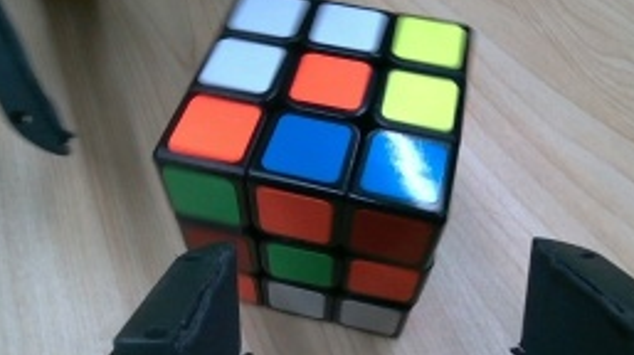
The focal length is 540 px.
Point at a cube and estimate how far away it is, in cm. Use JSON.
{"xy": [309, 144], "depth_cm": 8.8}
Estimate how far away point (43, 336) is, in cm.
13.7
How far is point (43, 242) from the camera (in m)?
0.15
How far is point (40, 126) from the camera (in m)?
0.12
